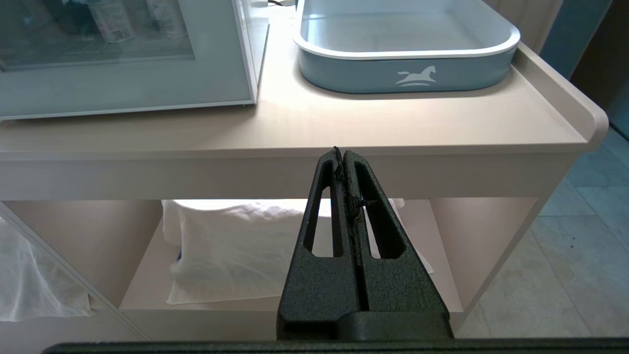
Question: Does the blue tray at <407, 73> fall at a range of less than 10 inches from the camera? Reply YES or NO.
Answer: NO

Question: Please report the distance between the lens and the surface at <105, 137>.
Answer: 42.2 centimeters

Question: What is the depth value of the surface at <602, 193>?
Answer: 142.8 centimeters

